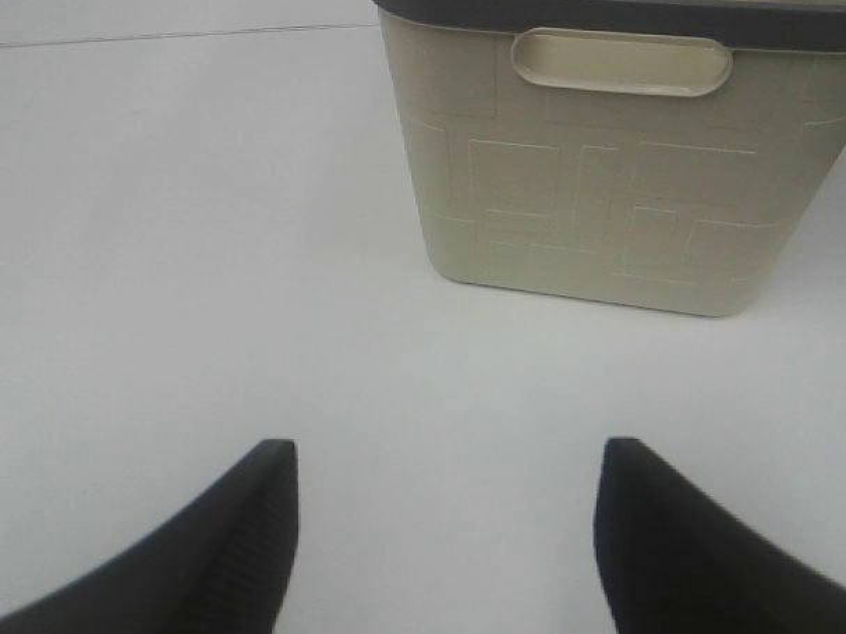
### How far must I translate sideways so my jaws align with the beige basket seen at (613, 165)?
right by 3.5in

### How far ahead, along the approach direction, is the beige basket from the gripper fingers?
about 9.9in

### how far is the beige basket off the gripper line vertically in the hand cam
up by 0.5in

